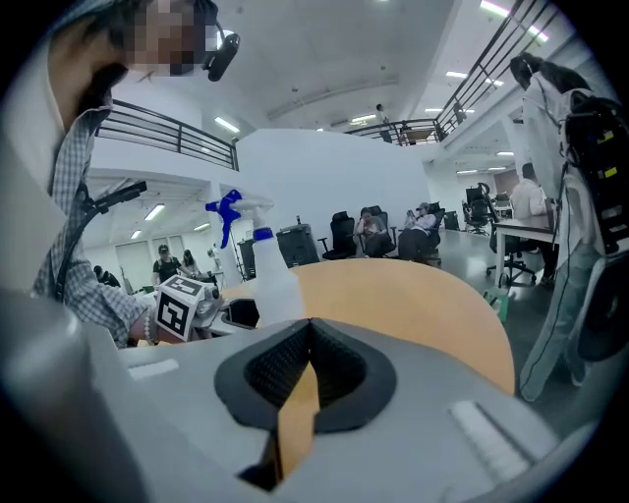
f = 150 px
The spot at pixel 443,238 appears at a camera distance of 293 cm.
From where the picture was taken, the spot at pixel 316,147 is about 241 cm away.
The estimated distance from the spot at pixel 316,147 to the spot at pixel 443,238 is 350 cm.
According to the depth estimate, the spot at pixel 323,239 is 249 cm from the camera.
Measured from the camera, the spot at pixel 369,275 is 50 cm away.
